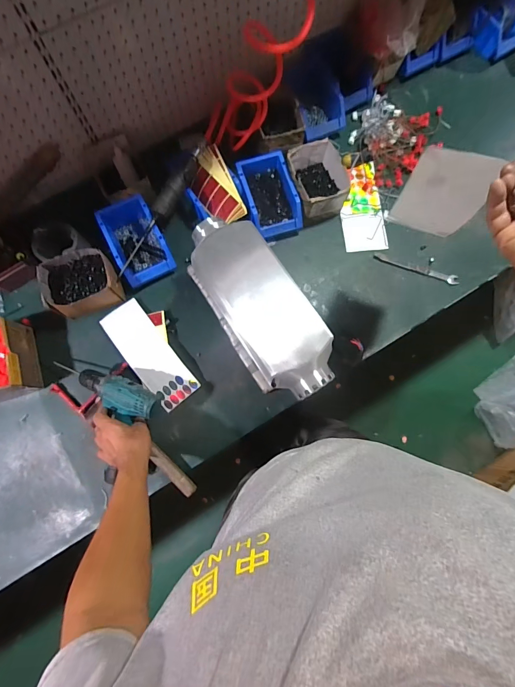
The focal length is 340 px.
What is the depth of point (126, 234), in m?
0.738
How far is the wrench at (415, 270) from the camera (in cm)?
81.3
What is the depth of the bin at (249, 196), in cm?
80.6
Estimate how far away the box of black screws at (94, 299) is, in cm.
74.0
